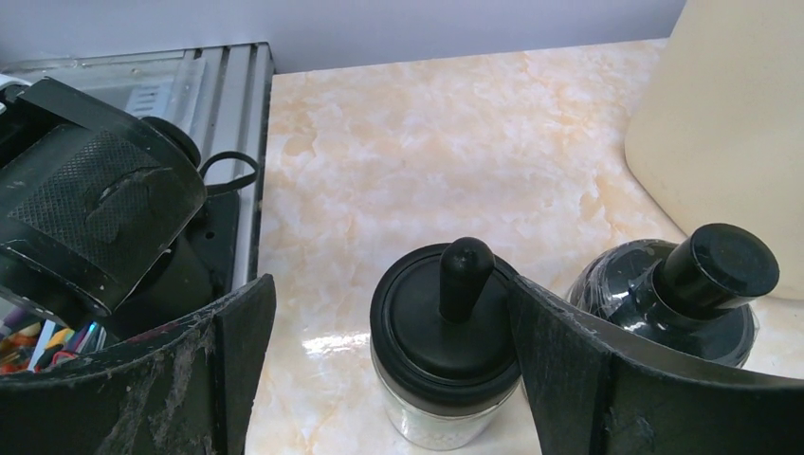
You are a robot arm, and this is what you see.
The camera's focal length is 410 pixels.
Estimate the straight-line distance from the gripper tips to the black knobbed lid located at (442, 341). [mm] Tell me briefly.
Something like 26 mm.
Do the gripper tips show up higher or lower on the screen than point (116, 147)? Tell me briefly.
In the picture, the gripper tips appear lower than point (116, 147).
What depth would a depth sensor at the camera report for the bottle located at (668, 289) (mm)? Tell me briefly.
133 mm, roughly.
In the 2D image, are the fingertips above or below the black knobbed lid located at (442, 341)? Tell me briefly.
In the 2D image, the fingertips are above the black knobbed lid located at (442, 341).
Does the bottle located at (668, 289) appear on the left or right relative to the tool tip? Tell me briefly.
Right.
